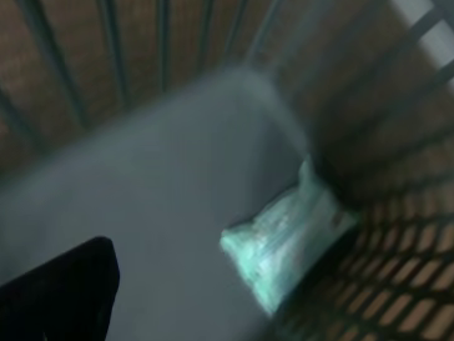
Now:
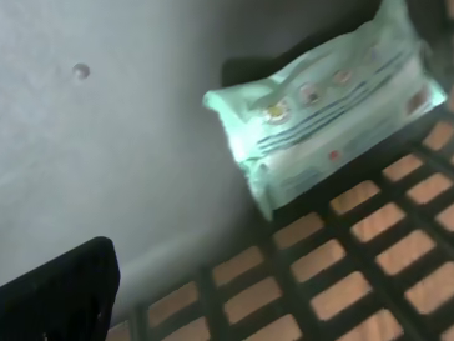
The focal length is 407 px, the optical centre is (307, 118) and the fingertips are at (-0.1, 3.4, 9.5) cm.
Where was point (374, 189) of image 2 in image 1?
[340, 281]
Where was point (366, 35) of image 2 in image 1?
[296, 189]
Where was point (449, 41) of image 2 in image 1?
[346, 185]
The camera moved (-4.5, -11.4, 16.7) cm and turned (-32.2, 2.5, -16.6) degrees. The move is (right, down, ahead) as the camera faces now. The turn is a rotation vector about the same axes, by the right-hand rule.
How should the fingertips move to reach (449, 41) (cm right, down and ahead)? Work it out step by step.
In image 1: (346, 185)
Lens distortion: small
Without the rotation = (346, 185) rotated by (32.2, -2.5, 16.6) degrees = (343, -43)
Parallax in x = 343 - 449 = -106 px
Pixels from centre = 343 - 307 = 36 px
Depth = (focal length · move right - pixels from centre · move ahead) / parallax = (407 · (-4.5) - 36 · 16.7) / (-106) = (-1831.5 - 601.2) / (-106) = -2432.7 / (-106) = 22.9 cm
Right of the camera = (x - centre x) · depth / focal length = (449 - 307) · 22.9 / 407 = 8.0 cm
Down from the camera = (y - centre y) · depth / focal length = (41 - 118) · 22.9 / 407 = -4.3 cm
From the fingertips = (right, down, depth) - fingertips = (8.0, -4.3, 22.9) - (-0.1, 3.4, 9.5) = (8.1, -7.7, 13.4) cm
Would closing now pinch that exact spot? no
